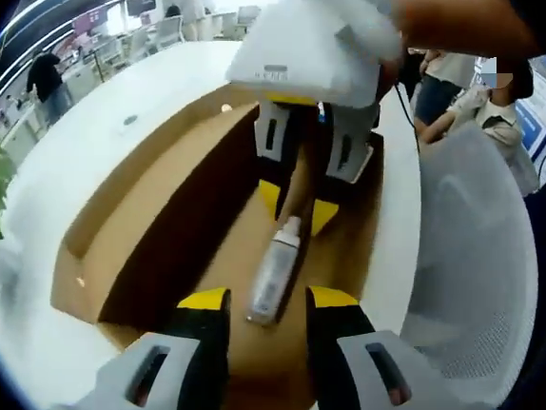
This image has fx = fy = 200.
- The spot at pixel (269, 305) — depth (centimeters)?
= 15.8
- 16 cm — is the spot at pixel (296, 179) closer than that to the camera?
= No
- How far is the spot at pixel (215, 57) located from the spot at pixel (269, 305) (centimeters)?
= 76.6
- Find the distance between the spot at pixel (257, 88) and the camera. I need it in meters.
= 0.072
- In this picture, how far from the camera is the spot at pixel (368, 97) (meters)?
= 0.078
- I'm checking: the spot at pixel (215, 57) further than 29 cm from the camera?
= Yes
